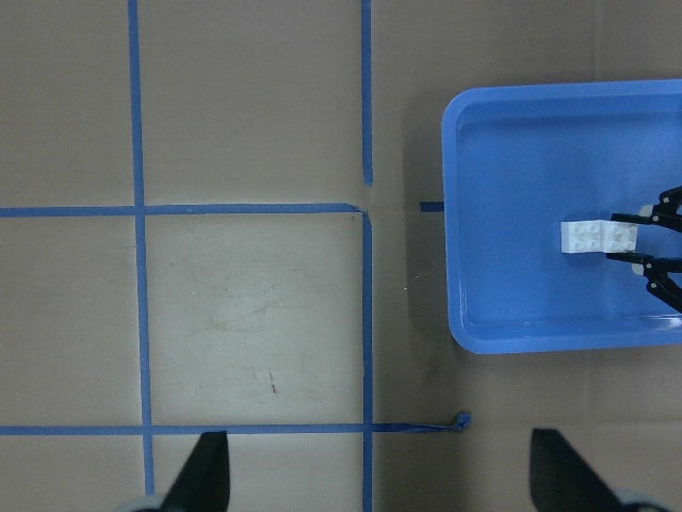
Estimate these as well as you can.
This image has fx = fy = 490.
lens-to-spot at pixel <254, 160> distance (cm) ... 52.3
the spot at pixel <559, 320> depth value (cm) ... 53.2
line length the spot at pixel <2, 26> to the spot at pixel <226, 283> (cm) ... 35.5
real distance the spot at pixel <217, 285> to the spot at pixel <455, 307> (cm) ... 25.1
